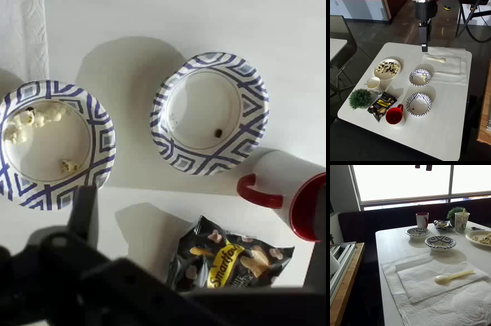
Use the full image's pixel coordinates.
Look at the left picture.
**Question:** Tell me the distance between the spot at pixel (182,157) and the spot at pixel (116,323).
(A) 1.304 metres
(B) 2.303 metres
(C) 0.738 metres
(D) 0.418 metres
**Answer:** D

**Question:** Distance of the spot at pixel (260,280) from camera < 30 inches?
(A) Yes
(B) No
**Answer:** A

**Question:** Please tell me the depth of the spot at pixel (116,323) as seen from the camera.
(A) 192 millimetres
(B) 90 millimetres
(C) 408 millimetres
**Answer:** B

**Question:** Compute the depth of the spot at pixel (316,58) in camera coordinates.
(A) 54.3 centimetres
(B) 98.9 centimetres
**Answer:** A

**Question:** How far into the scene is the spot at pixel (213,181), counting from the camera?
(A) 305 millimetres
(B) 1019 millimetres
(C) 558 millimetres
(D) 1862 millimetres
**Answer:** C

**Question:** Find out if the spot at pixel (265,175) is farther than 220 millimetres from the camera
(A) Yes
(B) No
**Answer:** A

